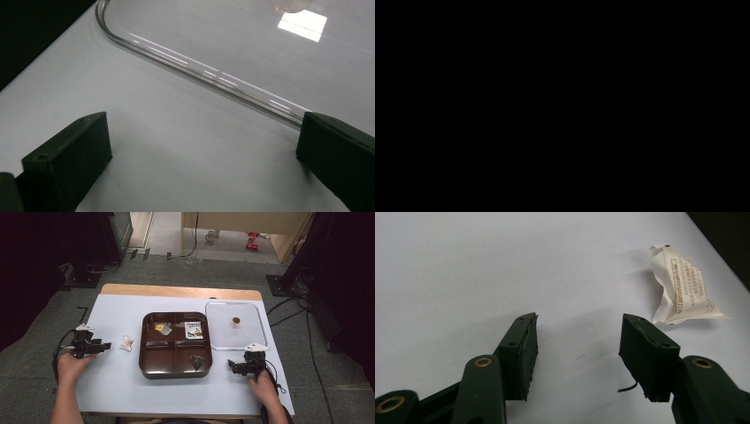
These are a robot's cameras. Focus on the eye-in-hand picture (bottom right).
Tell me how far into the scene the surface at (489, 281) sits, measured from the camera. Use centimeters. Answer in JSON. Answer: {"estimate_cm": 12.0}
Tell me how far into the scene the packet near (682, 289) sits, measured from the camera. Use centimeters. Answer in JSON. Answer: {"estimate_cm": 11.9}
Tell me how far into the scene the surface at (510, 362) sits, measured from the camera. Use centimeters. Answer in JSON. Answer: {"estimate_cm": 6.8}
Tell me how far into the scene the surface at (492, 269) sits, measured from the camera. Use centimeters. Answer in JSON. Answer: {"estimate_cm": 12.3}
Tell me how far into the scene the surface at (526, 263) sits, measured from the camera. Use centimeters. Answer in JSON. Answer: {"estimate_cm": 12.9}
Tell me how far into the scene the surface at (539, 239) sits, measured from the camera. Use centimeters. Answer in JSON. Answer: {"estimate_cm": 13.7}
